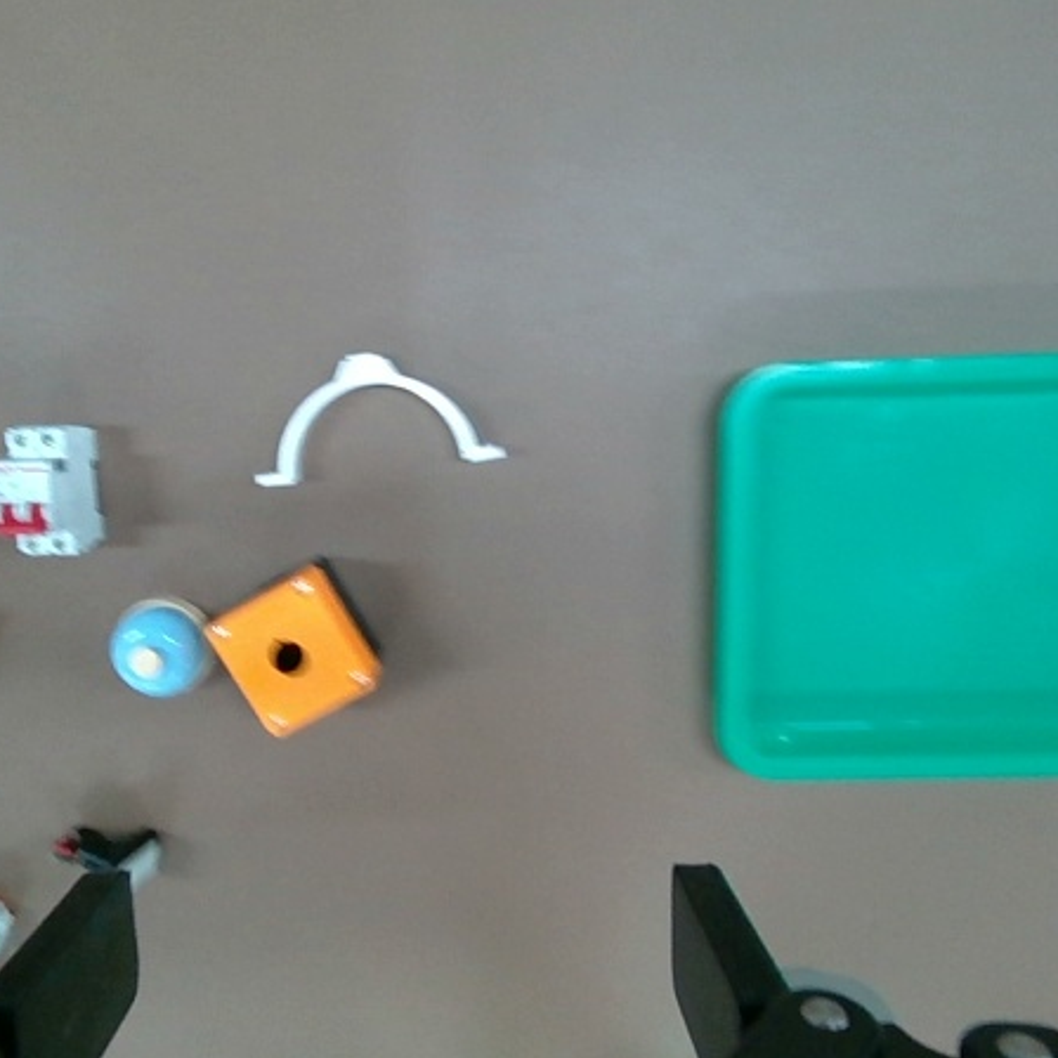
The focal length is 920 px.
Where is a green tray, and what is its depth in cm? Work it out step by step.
Position in the image: (964, 572)
Opposite edges: (960, 359), (968, 774)
Apparent size = sqrt((968 - 960)^2 + (774 - 359)^2) = 415 px
True size ≈ 26.2 cm
Depth = focal length * true size / apparent size = 920 * 26.2 / 415 = 58.1 cm
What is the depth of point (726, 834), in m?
0.63
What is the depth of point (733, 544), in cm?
55.8
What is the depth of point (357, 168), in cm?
55.0
